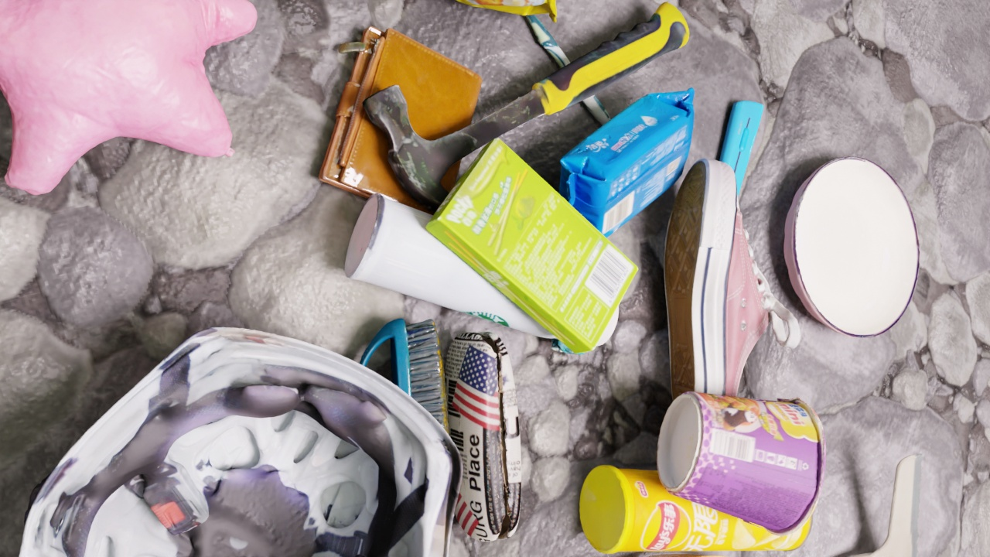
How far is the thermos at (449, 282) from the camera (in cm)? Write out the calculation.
Edges: (345, 271), (554, 337)
True span across the view ≈ 17.5 cm
Span in the image = √((554 − 345)² + (337 − 271)²) = 219 px
Focal length ≈ 710 px
Distance from the camera = focal length × true span / span in the image = 710 × 17.5 / 219 = 56.7 cm
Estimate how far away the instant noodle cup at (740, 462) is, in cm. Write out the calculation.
Edges: (656, 462), (824, 462)
True span across the view ≈ 13.7 cm
Span in the image = 824 − 656 = 168 px
Distance from the camera = focal length × true span / span in the image = 710 × 13.7 / 168 = 57.9 cm
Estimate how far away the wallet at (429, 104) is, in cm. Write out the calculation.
Edges: (400, 32), (363, 197)
True span across the view ≈ 13.3 cm
Span in the image = √((400 − 363)² + (197 − 32)²) = 169 px
Distance from the camera = focal length × true span / span in the image = 710 × 13.3 / 169 = 55.9 cm
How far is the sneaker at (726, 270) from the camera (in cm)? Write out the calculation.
Edges: (718, 160), (735, 395)
True span across the view ≈ 21.5 cm
Span in the image = √((735 − 718)² + (395 − 160)²) = 236 px
Distance from the camera = focal length × true span / span in the image = 710 × 21.5 / 236 = 64.7 cm
